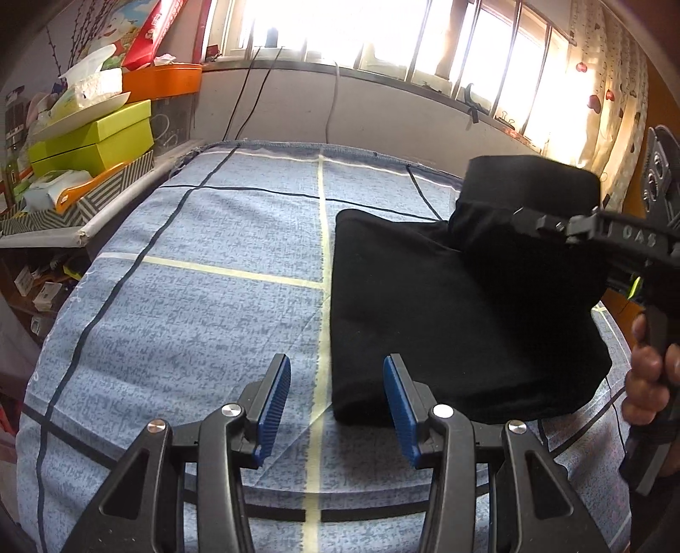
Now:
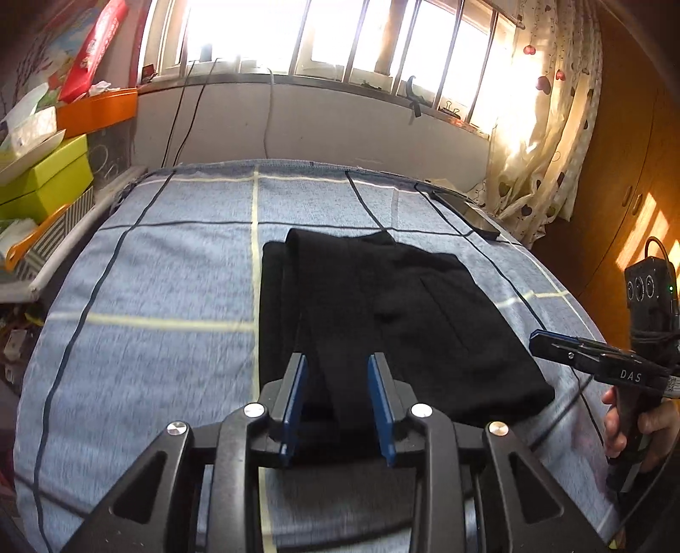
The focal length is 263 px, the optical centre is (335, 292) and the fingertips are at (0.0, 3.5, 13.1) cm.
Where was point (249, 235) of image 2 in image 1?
[317, 208]
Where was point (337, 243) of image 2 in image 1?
[396, 228]
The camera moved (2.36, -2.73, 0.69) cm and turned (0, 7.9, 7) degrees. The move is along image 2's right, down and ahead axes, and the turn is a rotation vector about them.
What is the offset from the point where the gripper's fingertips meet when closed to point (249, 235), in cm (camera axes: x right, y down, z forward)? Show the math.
Match in image 1: (317, 208)
Lens distortion: small
With the camera's turn undone = (317, 208) rotated by (0, -7.9, -7) degrees = (270, 211)
Shift in y = 211 - 235 = -24 px
Pixels from centre = 211 - 292 = -81 px
Depth = (focal length * move down - pixels from centre * move ahead) / shift = (263 * (-2.73) - (-81) * 0.69) / (-24) = (-717.99 - (-55.89)) / (-24) = -662.1 / (-24) = 27.6 cm
Right of the camera: about -9.6 cm
Down from the camera: about -6.3 cm
From the fingertips = (right, down, depth) - fingertips = (-9.6, -6.3, 27.6) - (0.0, 3.5, 13.1) = (-9.6, -9.8, 14.5) cm
Between the fingers? no
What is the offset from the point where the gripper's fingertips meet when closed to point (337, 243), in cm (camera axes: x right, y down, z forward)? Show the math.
Match in image 1: (396, 228)
Lens distortion: too large to triangulate
Estimated depth: about 24.4 cm
Right of the camera = (x - centre x) * depth / focal length = (337 - 335) * 24.4 / 263 = 0.2 cm
Down from the camera = (y - centre y) * depth / focal length = (243 - 292) * 24.4 / 263 = -4.5 cm
From the fingertips = (right, down, depth) - fingertips = (0.2, -4.5, 24.4) - (0.0, 3.5, 13.1) = (0.2, -8.0, 11.3) cm
Between the fingers? no
